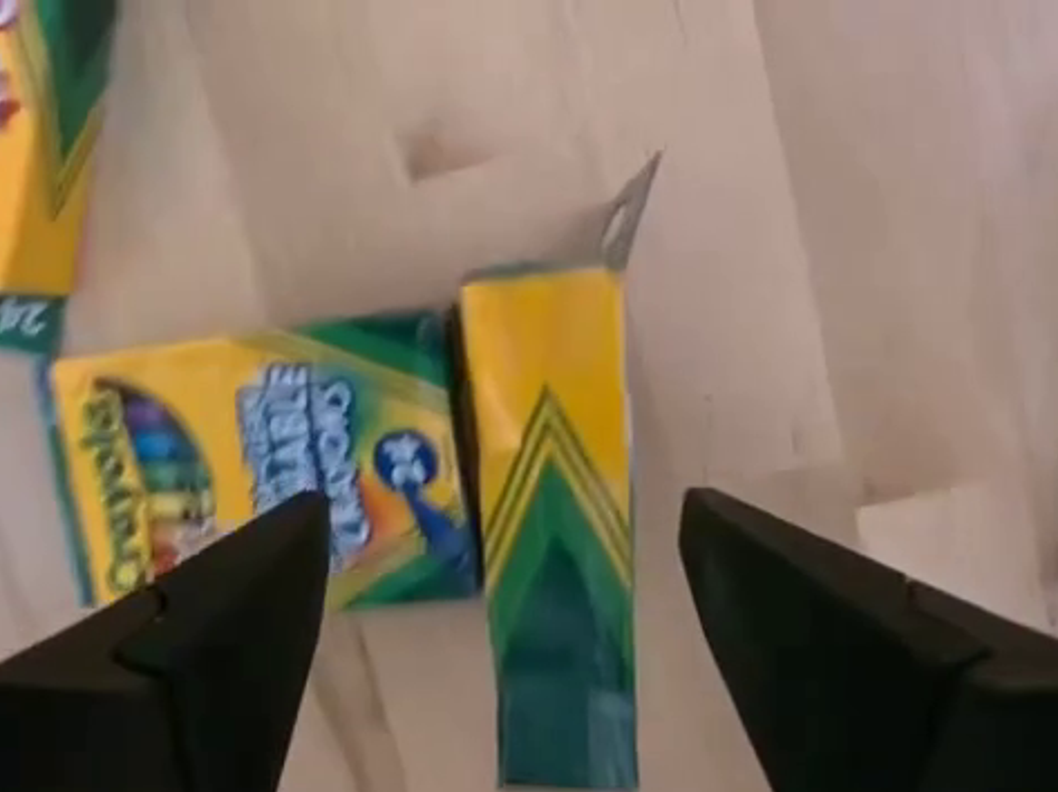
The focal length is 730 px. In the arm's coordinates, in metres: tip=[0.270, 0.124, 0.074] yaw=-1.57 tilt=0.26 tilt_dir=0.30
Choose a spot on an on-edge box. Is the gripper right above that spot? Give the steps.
On-edge box: at (560, 504)
Spot straight below the gripper: (514, 489)
Gap right in the image: about 0.008 m
Gap up in the image: about -0.003 m
Image right, in the arm's axes = (cos(yaw), sin(yaw)) = (cos(-1.57), sin(-1.57)) = (0.001, -1.000)
Image up, in the arm's axes = (-sin(yaw), cos(yaw)) = (1.000, 0.001)
Move = gap right * image right + gap up * image up = 0.008 * (0.001, -1.000) + (-0.003) * (1.000, 0.001) = (-0.003, -0.008) m
Goal = tip + move = (0.270, 0.124) + (-0.003, -0.008) = (0.267, 0.116) m
Distance to move = sqrt((-0.003)^2 + (-0.008)^2) = 0.009 m
Lined up (within 0.02 m)? 0.009 < 0.02, so yes
